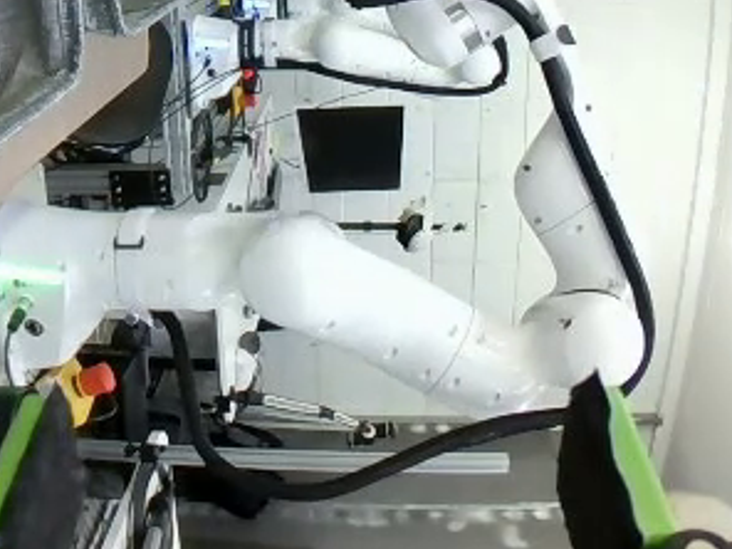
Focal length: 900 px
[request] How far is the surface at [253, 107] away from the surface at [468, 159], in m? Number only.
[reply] 1.55
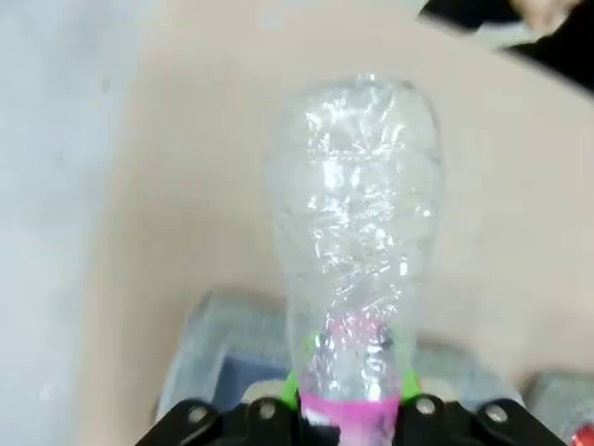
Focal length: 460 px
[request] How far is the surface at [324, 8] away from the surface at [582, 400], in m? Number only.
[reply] 0.43
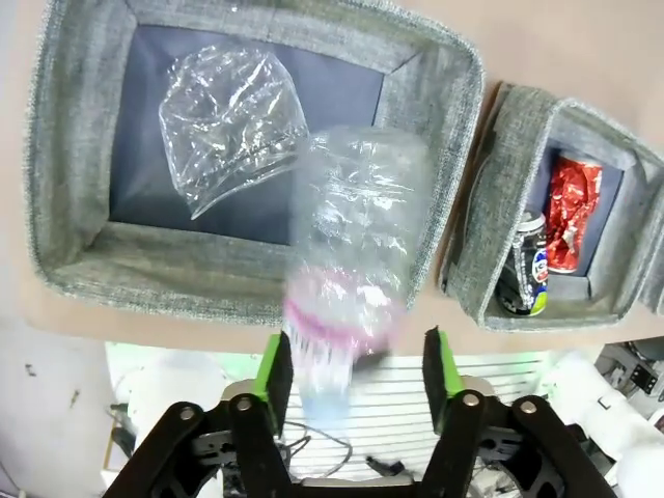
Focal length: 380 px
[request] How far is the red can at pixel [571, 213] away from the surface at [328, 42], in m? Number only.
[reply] 0.29
